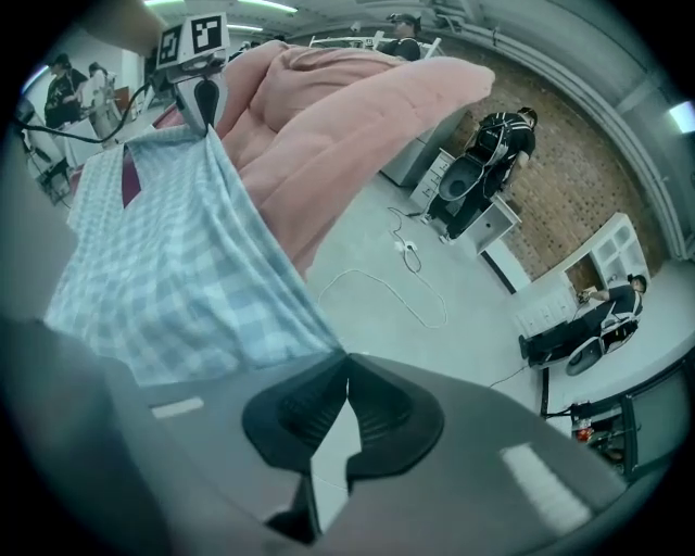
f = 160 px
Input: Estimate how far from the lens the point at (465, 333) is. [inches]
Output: Depth: 40.5 in.
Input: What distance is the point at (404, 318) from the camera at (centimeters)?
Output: Close to 91.0 cm.
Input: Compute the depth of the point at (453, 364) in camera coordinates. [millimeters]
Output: Looks like 849 mm.
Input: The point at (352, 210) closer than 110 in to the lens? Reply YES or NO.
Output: YES
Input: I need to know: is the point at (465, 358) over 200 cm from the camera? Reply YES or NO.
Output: NO
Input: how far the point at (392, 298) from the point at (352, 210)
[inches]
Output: Roughly 31.8 in in a straight line.
